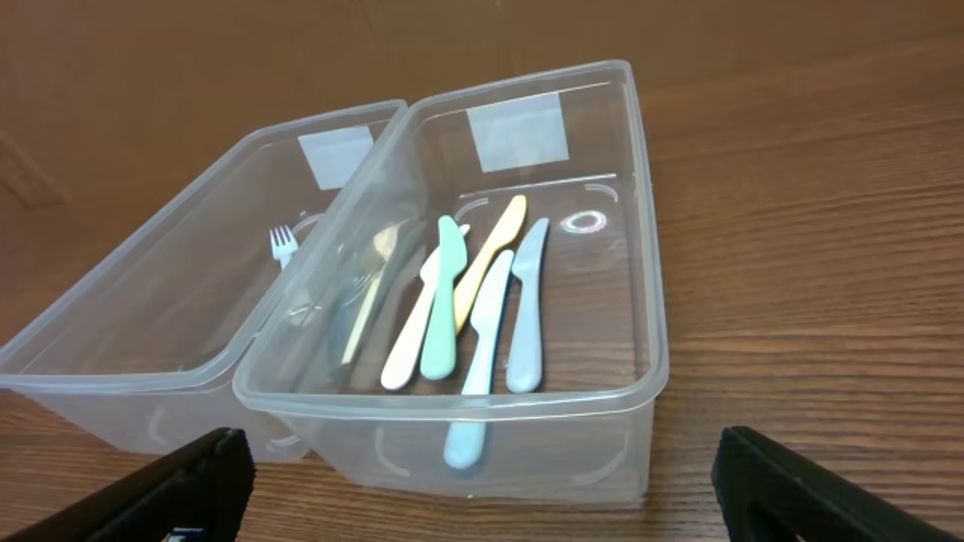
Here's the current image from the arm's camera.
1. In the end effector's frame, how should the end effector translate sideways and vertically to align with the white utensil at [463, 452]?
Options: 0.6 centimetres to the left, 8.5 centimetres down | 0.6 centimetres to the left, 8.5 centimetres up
0.6 centimetres to the left, 8.5 centimetres down
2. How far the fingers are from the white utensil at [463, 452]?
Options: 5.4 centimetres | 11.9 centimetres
11.9 centimetres
